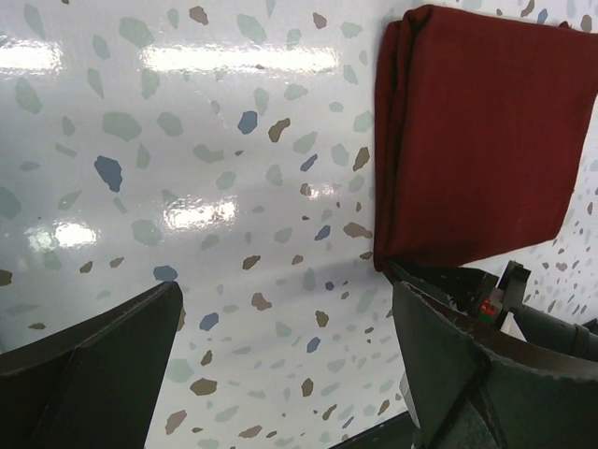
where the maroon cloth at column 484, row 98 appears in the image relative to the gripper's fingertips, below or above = above
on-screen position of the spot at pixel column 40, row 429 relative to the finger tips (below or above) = below
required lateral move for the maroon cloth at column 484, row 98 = right
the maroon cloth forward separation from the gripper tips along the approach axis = 205 mm
